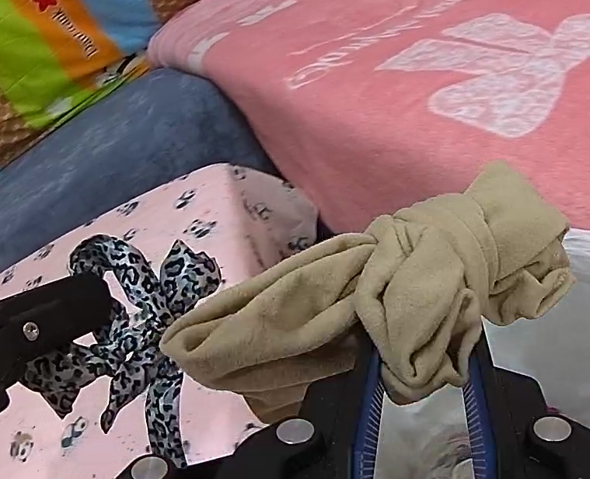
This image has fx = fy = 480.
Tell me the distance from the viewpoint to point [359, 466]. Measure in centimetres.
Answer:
About 7.5 centimetres.
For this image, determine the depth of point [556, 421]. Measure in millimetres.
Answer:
I'd estimate 72 millimetres.
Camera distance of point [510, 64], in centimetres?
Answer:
Estimated at 39.9 centimetres.
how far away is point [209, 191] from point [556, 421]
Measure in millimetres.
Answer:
Somewhere around 476 millimetres.
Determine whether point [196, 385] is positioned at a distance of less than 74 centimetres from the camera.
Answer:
Yes
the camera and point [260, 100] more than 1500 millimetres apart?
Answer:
No
